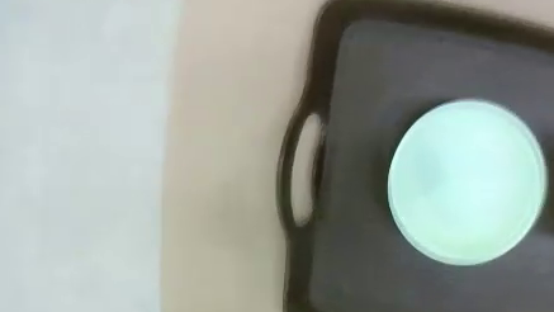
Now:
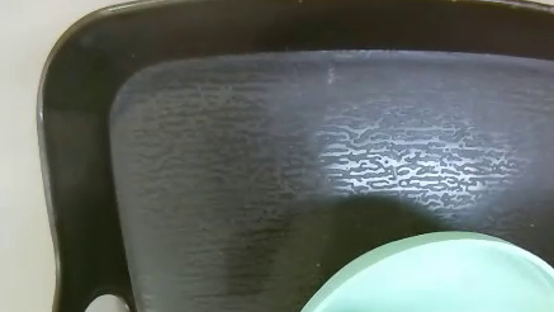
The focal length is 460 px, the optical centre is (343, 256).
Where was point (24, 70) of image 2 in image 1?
[295, 11]
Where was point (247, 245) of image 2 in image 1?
[388, 115]
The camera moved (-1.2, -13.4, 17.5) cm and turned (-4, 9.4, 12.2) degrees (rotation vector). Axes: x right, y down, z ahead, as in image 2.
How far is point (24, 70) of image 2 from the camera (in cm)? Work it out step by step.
In image 1: (295, 11)
Lens distortion: too large to triangulate
Estimated depth ≈ 14.1 cm
